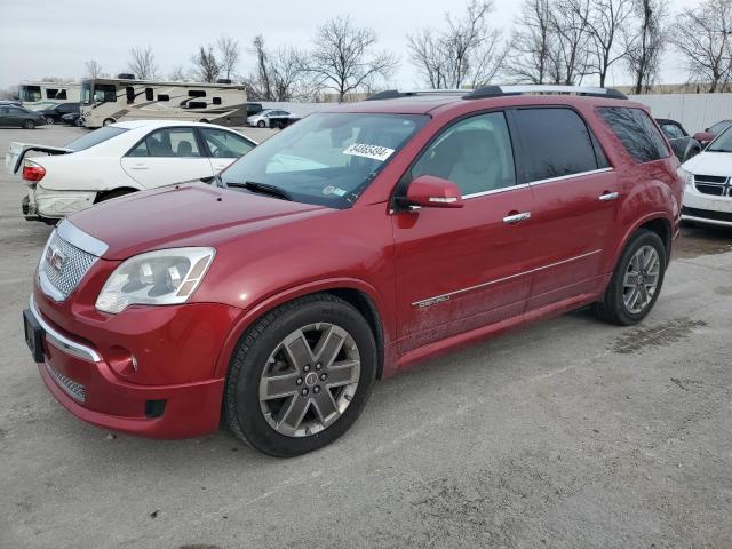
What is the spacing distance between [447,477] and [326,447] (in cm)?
64

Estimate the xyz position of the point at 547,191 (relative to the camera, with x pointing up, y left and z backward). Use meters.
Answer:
(0.53, -1.17, -3.90)

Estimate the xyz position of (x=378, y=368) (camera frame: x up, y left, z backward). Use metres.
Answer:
(-0.52, -0.07, -3.34)

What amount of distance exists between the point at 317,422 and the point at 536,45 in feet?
154

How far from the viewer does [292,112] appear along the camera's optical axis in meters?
52.5

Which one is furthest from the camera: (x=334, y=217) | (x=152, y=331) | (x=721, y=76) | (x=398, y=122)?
(x=721, y=76)

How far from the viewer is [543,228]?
3.87m

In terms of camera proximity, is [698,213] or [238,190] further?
[698,213]

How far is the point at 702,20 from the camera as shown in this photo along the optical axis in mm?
37969

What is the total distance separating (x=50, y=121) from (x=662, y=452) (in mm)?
46960

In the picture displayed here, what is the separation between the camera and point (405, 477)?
2.88m

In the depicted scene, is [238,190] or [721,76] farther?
[721,76]

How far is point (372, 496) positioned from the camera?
274 cm

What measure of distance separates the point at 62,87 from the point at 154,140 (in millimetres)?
44506

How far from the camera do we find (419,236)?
10.7ft

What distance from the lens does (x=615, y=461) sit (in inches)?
120

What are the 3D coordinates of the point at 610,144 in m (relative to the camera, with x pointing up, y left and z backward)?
(0.96, -1.80, -4.47)

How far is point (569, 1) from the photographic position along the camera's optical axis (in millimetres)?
42781

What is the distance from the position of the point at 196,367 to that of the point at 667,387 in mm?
2958

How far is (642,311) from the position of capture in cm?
497

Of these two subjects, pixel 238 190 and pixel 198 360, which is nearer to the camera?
pixel 198 360

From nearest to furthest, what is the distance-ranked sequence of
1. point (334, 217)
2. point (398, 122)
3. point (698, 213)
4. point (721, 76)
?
point (334, 217), point (398, 122), point (698, 213), point (721, 76)

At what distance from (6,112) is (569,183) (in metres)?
39.7
